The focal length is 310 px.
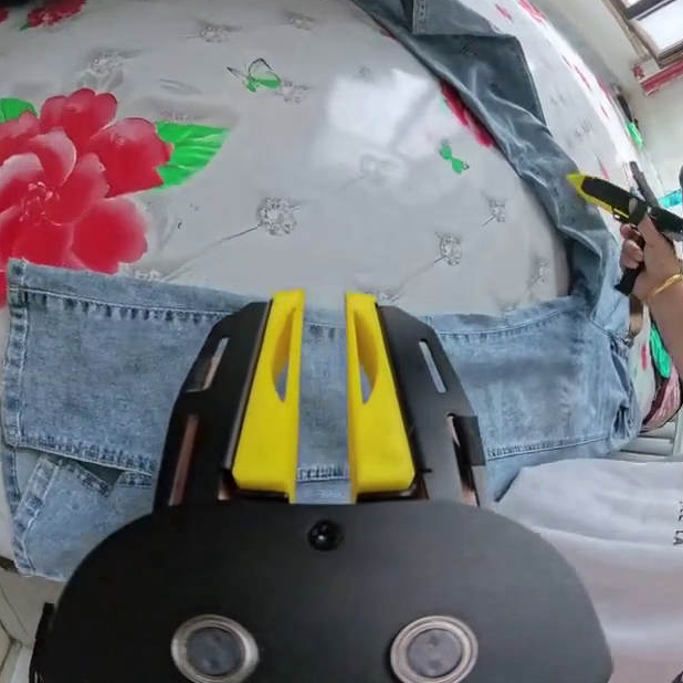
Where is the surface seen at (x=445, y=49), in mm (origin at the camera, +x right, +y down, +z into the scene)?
(188, -489, 359)

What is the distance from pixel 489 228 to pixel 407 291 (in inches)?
7.16

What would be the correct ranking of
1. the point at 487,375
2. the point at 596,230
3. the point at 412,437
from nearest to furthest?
1. the point at 412,437
2. the point at 487,375
3. the point at 596,230

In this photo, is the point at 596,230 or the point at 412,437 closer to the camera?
the point at 412,437

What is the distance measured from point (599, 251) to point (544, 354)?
0.227 meters

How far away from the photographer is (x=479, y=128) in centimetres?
39.7

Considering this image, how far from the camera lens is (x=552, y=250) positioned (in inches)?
17.99

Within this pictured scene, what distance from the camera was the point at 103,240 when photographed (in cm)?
19.4

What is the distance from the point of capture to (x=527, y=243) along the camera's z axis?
42.3 centimetres

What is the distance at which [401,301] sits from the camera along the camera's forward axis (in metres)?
0.312

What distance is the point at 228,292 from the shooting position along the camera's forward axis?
0.238 metres

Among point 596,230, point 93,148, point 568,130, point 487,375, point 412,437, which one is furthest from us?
point 568,130

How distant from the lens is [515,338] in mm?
371

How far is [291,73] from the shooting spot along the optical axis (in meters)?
0.263

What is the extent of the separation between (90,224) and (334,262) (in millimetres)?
219

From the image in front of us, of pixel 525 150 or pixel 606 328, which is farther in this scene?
pixel 606 328

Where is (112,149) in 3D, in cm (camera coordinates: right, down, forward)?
(-20.2, -15.9, 19.0)

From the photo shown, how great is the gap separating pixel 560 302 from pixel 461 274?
21.6 centimetres

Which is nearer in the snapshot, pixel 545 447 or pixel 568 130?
pixel 545 447

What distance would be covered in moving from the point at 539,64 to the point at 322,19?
839 millimetres

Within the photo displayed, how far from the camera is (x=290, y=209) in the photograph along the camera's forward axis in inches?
10.36

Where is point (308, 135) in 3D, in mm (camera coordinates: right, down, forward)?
(-33, -210, 272)

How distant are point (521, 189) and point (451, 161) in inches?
6.69
